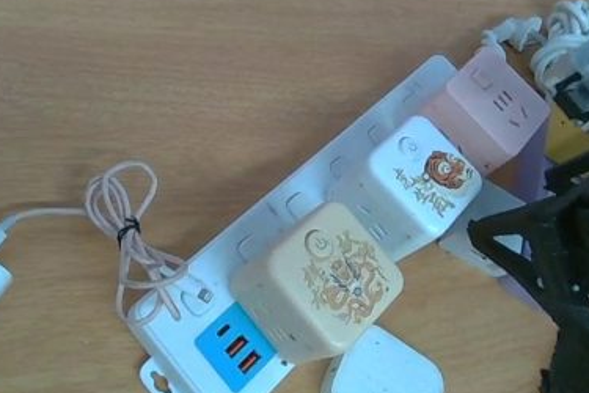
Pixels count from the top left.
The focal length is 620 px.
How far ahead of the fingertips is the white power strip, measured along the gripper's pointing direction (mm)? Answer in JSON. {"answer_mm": 147}
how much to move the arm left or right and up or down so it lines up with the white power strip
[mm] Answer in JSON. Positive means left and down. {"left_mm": 39, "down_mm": 173}
